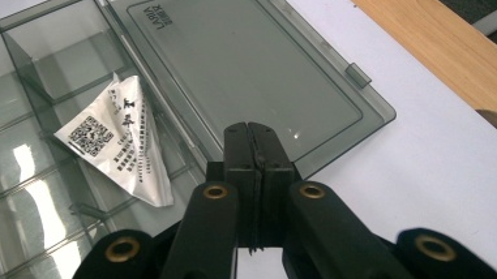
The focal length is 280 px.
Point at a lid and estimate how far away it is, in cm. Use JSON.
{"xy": [240, 65], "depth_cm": 22.8}
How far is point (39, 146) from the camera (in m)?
0.196
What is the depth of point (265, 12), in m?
0.251
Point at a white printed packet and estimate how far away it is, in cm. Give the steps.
Pixel: (110, 134)
Edges: (93, 103), (168, 177)
Span in pixels = sqrt((168 - 93)^2 + (177 - 103)^2) = 105 px
Physical span: about 7.1 cm
Distance = focal length * physical span / span in pixels = 280 * 7.1 / 105 = 18.9 cm
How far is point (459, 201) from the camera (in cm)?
18.8
